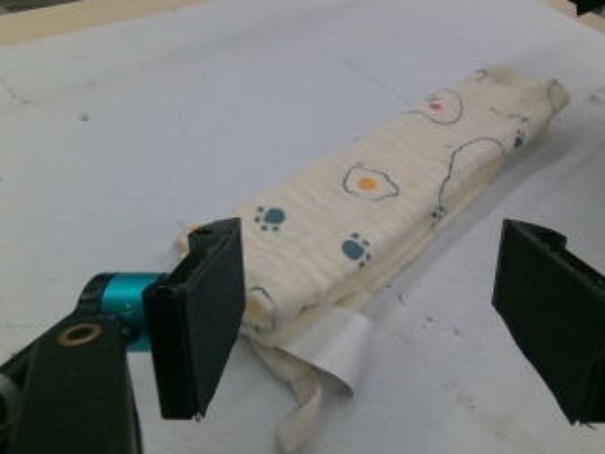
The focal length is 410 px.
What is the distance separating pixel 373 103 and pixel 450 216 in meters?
0.113

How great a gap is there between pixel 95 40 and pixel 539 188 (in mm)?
330

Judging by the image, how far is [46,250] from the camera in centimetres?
19.7

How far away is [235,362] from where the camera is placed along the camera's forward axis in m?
0.174

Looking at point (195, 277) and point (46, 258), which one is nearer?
point (195, 277)

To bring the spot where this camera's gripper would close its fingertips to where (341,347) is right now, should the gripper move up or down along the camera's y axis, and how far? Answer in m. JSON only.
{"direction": "down", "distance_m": 0.043}

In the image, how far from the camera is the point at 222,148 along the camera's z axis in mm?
252

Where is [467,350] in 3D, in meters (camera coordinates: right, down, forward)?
(0.078, 0.059, 0.189)

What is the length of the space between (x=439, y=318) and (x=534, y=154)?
169mm

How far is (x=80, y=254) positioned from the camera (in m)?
0.197

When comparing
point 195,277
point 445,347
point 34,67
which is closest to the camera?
point 195,277

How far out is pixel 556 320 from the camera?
3.04 inches

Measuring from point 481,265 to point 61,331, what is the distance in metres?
0.205

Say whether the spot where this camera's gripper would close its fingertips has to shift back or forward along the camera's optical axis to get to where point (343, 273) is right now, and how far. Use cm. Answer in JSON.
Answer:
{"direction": "forward", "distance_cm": 6.0}

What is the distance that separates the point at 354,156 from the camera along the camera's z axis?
0.230 metres

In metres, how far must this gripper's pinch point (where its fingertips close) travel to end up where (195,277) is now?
0.052

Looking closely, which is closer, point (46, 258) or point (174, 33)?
point (46, 258)

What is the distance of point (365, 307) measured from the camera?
198mm

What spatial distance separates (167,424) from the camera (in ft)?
0.517

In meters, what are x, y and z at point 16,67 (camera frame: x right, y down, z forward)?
(-0.183, -0.103, 0.276)

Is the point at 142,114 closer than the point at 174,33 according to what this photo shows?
Yes

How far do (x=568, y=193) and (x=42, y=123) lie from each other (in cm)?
33.4

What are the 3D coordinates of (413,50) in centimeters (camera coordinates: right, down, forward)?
(9.9, -15.8, 36.1)

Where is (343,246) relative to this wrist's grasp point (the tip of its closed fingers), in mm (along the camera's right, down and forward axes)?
(1, 1, 69)

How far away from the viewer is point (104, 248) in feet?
0.658

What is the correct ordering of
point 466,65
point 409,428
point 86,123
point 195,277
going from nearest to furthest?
point 195,277, point 409,428, point 86,123, point 466,65

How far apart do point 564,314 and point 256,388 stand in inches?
4.98
